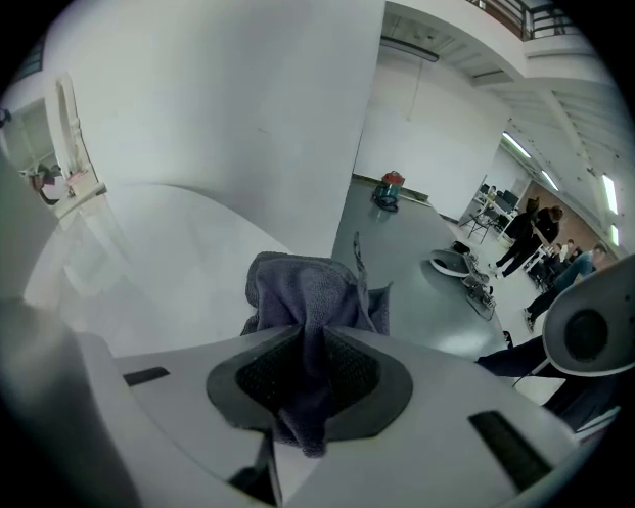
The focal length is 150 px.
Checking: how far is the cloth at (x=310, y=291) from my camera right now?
11.4 centimetres.
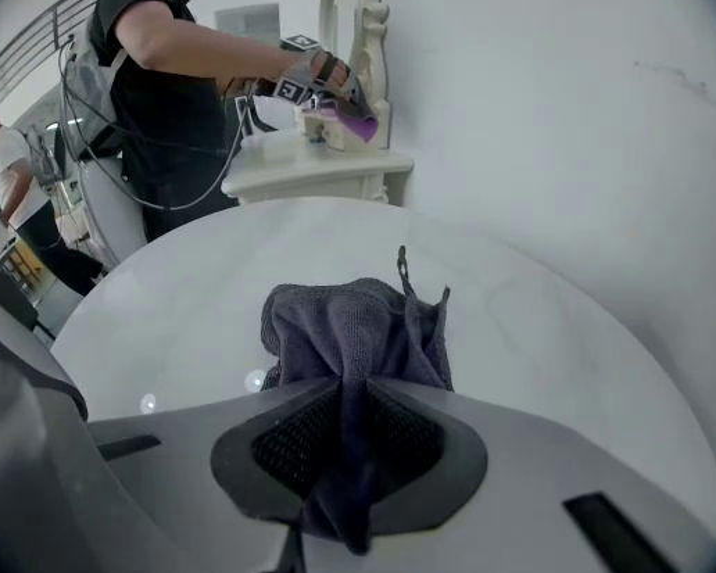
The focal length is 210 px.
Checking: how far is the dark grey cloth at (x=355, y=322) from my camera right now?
11.6 centimetres.
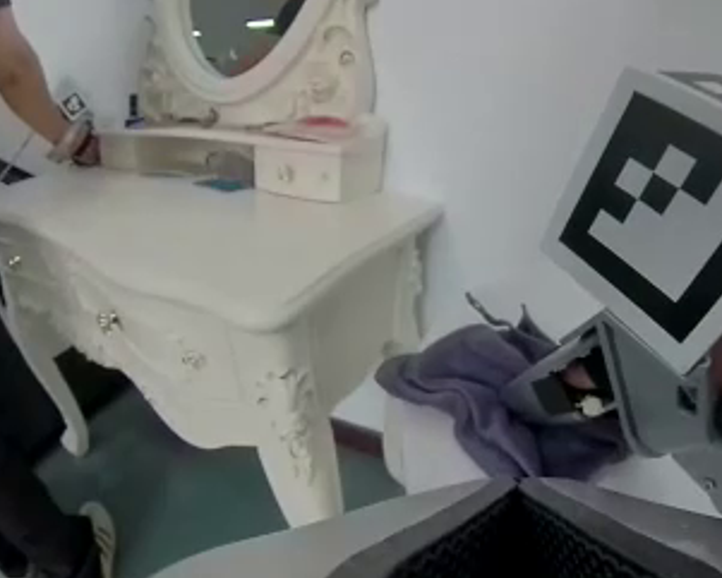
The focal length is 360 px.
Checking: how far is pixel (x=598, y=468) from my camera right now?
15.3 centimetres.
